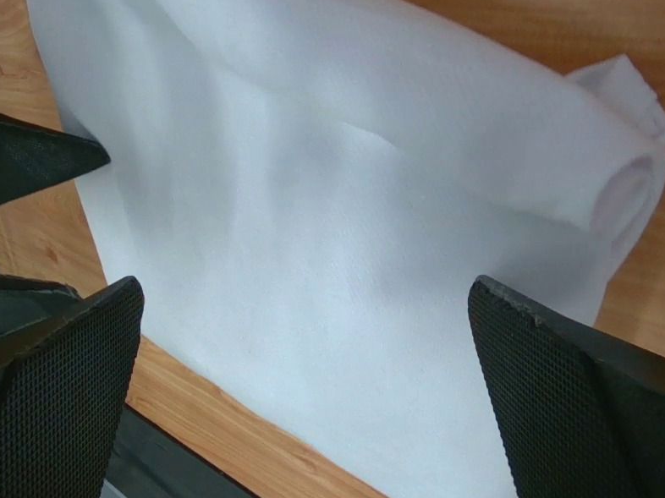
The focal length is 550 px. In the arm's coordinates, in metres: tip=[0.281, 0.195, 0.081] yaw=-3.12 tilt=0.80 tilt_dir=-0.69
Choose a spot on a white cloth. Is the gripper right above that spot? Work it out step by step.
White cloth: pixel (361, 160)
Where the gripper would land: (377, 238)
Gap right in the picture ≈ -0.007 m
Gap up in the picture ≈ 0.024 m
Picture right, in the arm's axes = (cos(yaw), sin(yaw)) = (cos(-3.12), sin(-3.12)) = (-1.000, -0.022)
Picture up, in the arm's axes = (-sin(yaw), cos(yaw)) = (0.022, -1.000)
Move = gap right × picture right + gap up × picture up = -0.007 × (-1.000, -0.022) + 0.024 × (0.022, -1.000) = (0.008, -0.024) m
New position = tip + move = (0.281, 0.195) + (0.008, -0.024) = (0.289, 0.171) m
Distance to move = √(0.008² + (-0.024)²) = 0.025 m
Lined up (within 0.02 m)? 0.025 ≥ 0.02, so no
